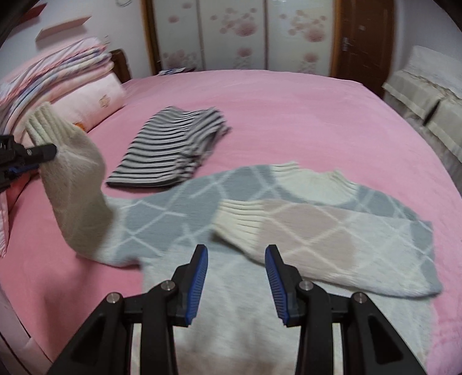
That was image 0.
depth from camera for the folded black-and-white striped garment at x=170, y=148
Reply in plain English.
The estimated depth of the folded black-and-white striped garment at x=170, y=148 from the camera is 41.1 cm.
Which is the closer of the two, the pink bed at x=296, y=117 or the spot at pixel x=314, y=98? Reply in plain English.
Weighing the pink bed at x=296, y=117 against the spot at pixel x=314, y=98 for camera distance, the nearer is the pink bed at x=296, y=117.
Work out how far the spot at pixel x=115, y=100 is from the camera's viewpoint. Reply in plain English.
The range from the camera to the spot at pixel x=115, y=100 is 76.1 cm.
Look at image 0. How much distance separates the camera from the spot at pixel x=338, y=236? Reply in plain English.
The depth of the spot at pixel x=338, y=236 is 23.3 cm.
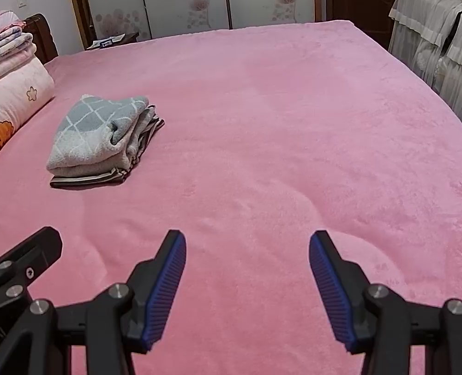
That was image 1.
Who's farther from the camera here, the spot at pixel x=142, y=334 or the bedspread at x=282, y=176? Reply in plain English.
Of the spot at pixel x=142, y=334 and the bedspread at x=282, y=176, the one sitting further away is the bedspread at x=282, y=176.
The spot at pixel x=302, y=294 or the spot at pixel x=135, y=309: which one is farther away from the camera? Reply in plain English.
From the camera's viewpoint, the farther of the spot at pixel x=302, y=294 and the spot at pixel x=135, y=309 is the spot at pixel x=302, y=294.
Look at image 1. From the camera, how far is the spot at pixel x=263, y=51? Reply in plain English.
The range from the camera to the spot at pixel x=263, y=51 is 106.2 cm.
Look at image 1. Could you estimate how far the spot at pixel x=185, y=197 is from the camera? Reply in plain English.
The camera's distance to the spot at pixel x=185, y=197 comes out to 49.8 cm.
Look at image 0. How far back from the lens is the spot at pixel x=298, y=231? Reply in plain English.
The spot at pixel x=298, y=231 has a depth from the camera of 24.7 cm.
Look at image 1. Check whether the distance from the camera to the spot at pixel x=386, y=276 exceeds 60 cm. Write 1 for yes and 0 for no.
0
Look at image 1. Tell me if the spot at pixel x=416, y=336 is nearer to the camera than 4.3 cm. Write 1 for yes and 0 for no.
0
